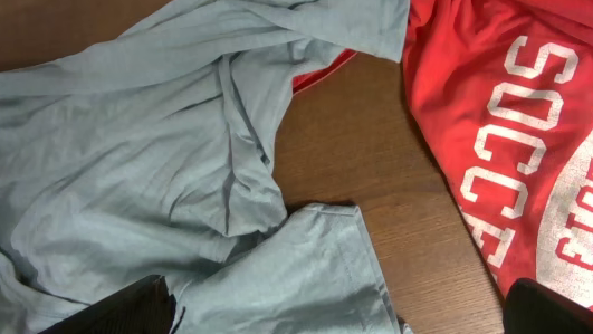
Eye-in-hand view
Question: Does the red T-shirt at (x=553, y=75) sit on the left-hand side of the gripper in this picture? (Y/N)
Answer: N

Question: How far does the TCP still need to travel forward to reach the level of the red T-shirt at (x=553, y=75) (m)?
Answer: The red T-shirt at (x=553, y=75): 0.196 m.

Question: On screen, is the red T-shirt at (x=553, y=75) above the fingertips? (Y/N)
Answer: Y.

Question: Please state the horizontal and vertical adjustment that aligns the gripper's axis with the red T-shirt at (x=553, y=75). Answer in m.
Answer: Move the gripper 0.157 m to the right and 0.021 m up.

